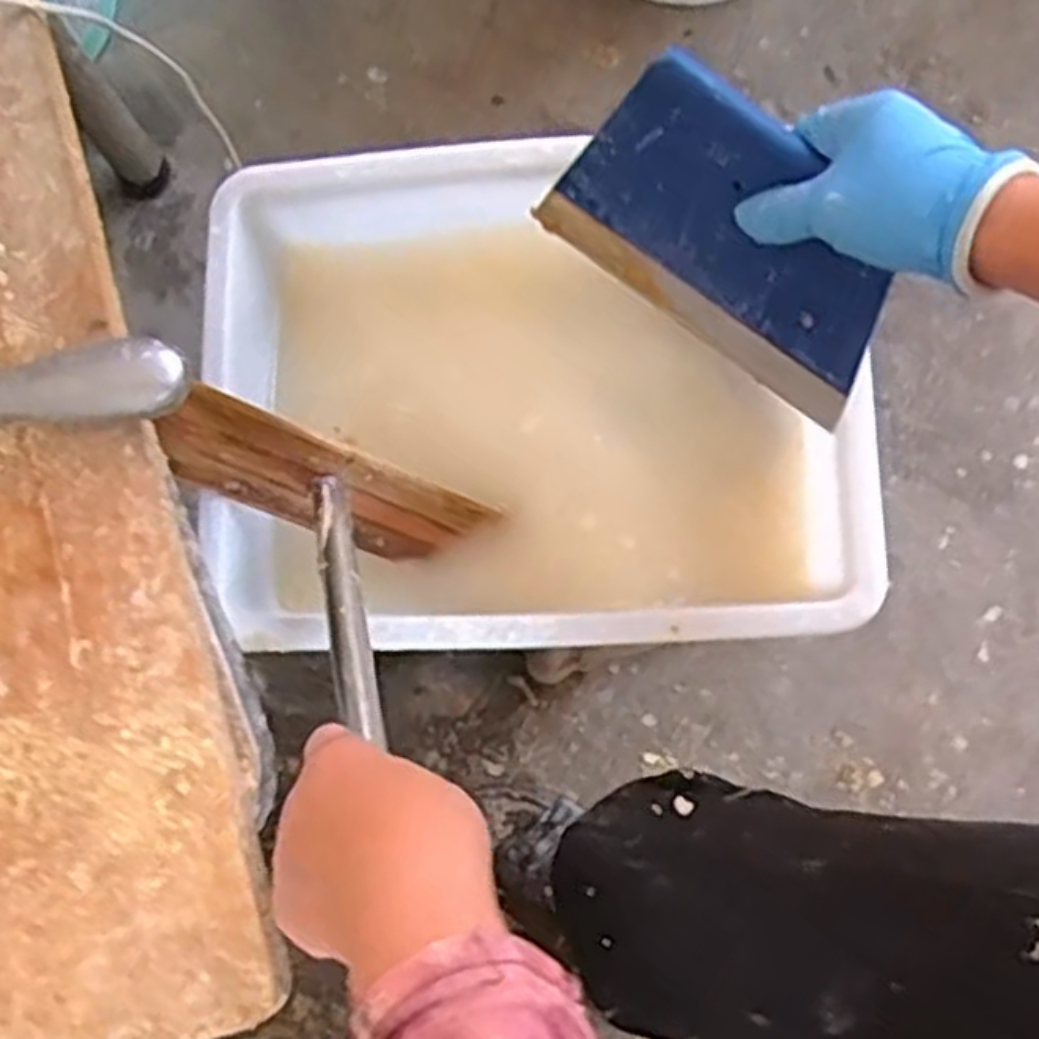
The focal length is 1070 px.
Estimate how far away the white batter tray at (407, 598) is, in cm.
61.8
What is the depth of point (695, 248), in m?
0.526
